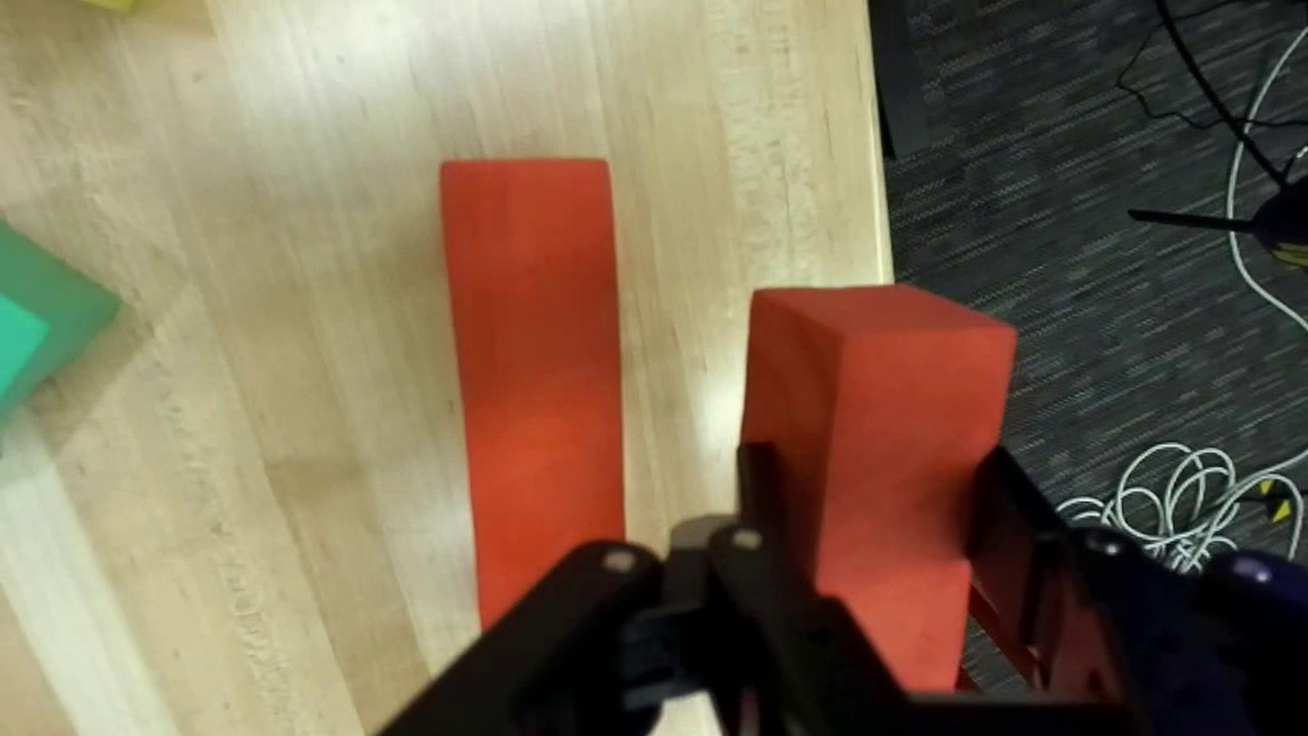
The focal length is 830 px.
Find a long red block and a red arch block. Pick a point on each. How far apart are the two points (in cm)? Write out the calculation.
Long red block: pixel (908, 433), depth ≈ 15.0 cm
Red arch block: pixel (539, 364), depth ≈ 18.5 cm
Gap across the image ≈ 7.6 cm
Depth gap = 18.5 - 15.0 = 3.5 cm
Straight-line distance = √(gap across the image² + depth gap²) = √(7.6² + 3.5²) = 8.4 cm
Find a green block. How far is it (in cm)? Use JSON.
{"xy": [51, 318], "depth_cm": 19.6}
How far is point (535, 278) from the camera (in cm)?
17.9
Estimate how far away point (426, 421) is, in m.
0.258
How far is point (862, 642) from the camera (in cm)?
9.4
